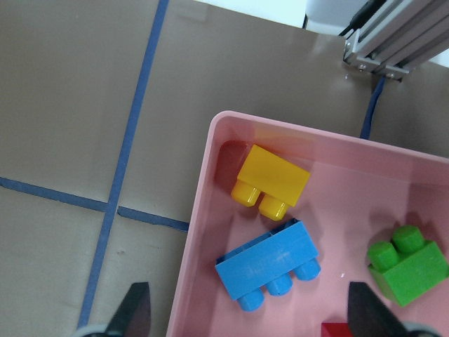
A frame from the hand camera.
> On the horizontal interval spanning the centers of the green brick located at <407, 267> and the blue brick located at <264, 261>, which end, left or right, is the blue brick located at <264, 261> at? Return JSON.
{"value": "left"}
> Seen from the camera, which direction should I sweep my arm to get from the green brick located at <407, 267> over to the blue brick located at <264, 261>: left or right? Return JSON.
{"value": "left"}
